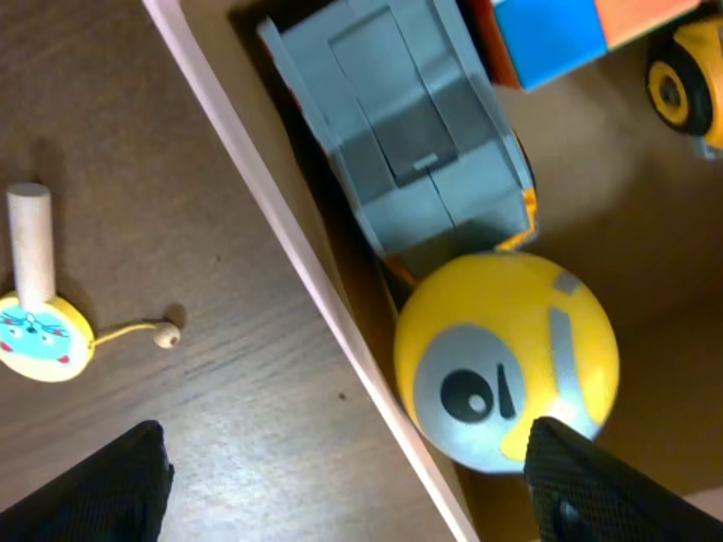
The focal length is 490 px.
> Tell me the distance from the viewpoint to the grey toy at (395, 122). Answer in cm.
13.2 centimeters
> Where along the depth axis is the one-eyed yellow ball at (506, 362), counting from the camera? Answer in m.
0.116 meters
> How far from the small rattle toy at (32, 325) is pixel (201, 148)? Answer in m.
0.122 meters
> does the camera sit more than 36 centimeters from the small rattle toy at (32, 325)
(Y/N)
N
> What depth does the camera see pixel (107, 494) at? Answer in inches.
2.9 inches
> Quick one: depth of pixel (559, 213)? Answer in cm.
20.4 centimeters
